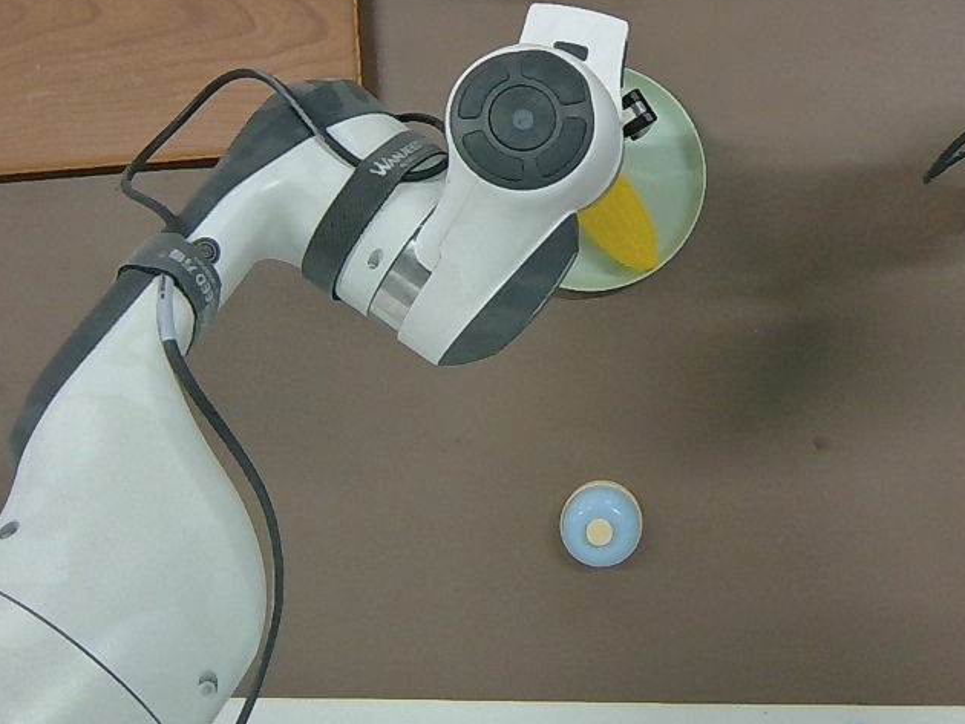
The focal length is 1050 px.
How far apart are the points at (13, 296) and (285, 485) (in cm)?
26.7
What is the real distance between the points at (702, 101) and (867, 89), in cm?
13.6
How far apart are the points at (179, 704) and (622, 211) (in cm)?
49.3
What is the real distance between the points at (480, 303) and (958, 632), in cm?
52.2
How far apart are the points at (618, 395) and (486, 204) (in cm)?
37.3
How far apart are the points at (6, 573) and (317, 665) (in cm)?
50.6
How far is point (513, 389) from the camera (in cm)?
84.1
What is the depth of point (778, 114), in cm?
85.8
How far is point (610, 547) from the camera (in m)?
0.797
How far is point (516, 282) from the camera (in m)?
0.535
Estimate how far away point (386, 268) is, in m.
0.530
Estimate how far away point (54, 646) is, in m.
0.351
